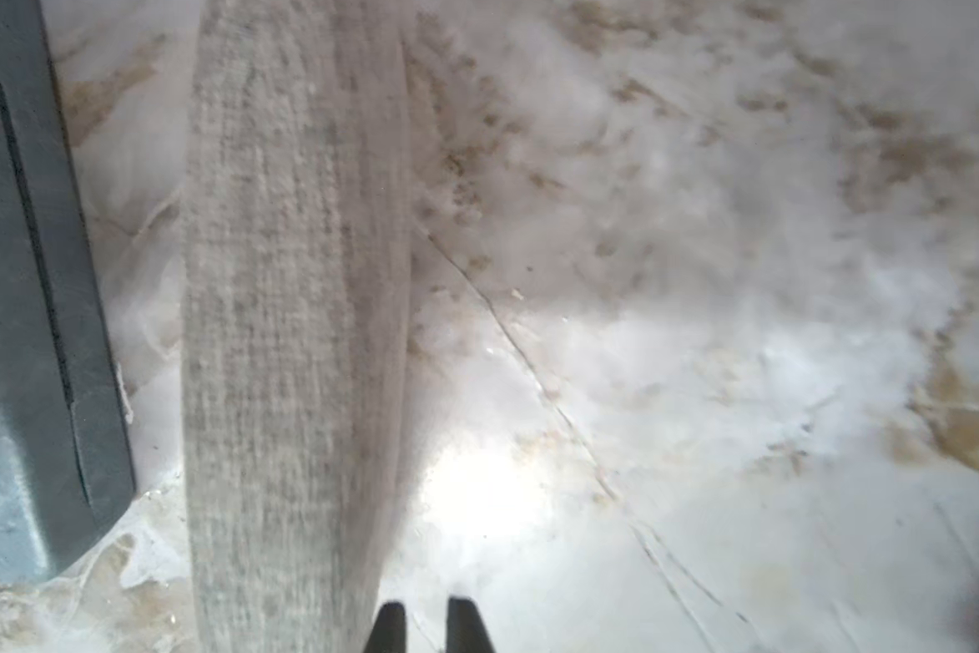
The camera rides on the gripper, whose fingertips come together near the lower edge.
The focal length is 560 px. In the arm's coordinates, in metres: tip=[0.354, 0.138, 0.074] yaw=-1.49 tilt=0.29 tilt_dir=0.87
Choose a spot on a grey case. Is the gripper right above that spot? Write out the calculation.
Grey case: pixel (290, 290)
Going straight down, the gripper lands at: (478, 456)
Offset right in the picture: about -0.021 m
Offset up in the picture: about 0.056 m
Picture right, in the arm's axes = (cos(yaw), sin(yaw)) = (cos(-1.49), sin(-1.49)) = (0.081, -0.997)
Picture up, in the arm's axes = (-sin(yaw), cos(yaw)) = (0.997, 0.081)
Move = offset right * picture right + offset up * picture up = -0.021 * (0.081, -0.997) + 0.056 * (0.997, 0.081) = (0.054, 0.025) m
Goal = tip + move = (0.354, 0.138) + (0.054, 0.025) = (0.408, 0.163) m
Length of the move = sqrt(0.054^2 + 0.025^2) = 0.060 m
Lined up (within 0.02 m)? 0.060 >= 0.02, so no
